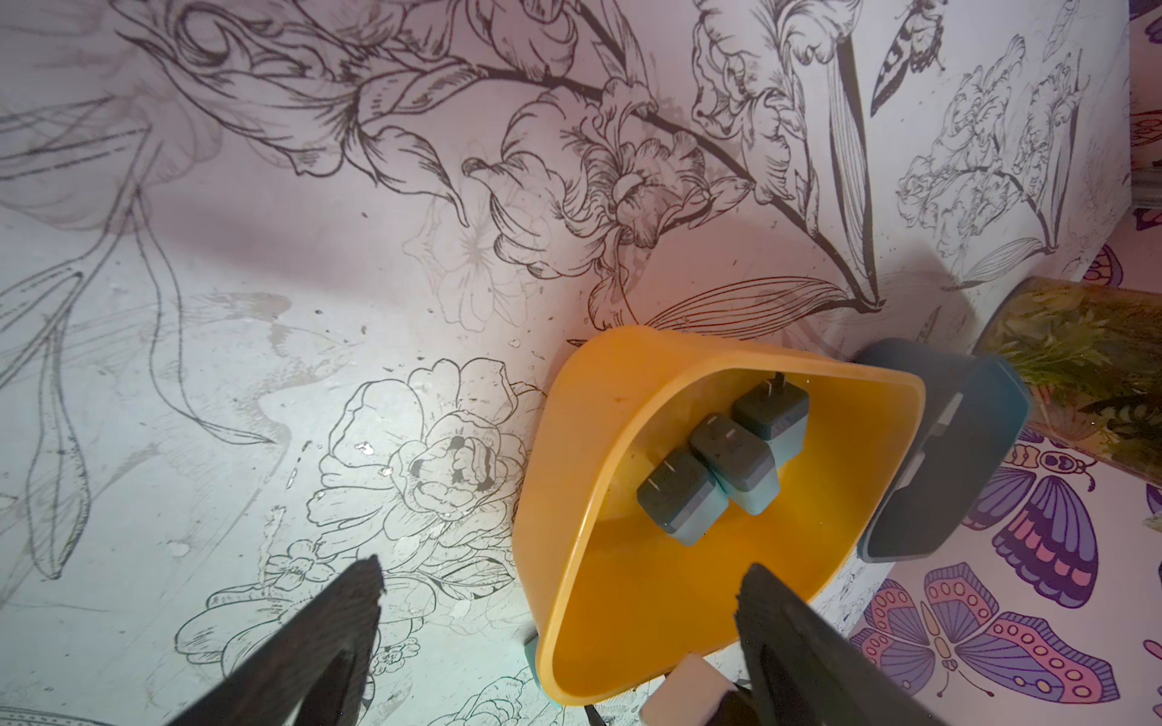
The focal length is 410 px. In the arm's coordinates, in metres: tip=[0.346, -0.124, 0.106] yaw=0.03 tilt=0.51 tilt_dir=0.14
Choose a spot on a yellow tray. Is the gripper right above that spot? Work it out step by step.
Yellow tray: pixel (631, 598)
Going straight down, the gripper lands at: (453, 400)
Gap right in the image ≈ 0.079 m
Gap up in the image ≈ -0.127 m
Image right, in the arm's axes = (cos(yaw), sin(yaw)) = (cos(0.03), sin(0.03)) = (1.000, 0.030)
Image up, in the arm's axes = (-sin(yaw), cos(yaw)) = (-0.030, 1.000)
Move = gap right · image right + gap up · image up = 0.079 · (1.000, 0.030) + (-0.127) · (-0.030, 1.000) = (0.083, -0.125) m
Target = tip + move = (0.346, -0.124) + (0.083, -0.125) = (0.429, -0.249) m
Length of the move = √(0.083² + (-0.125)²) = 0.150 m
Lined up (within 0.02 m)? 0.150 ≥ 0.02, so no
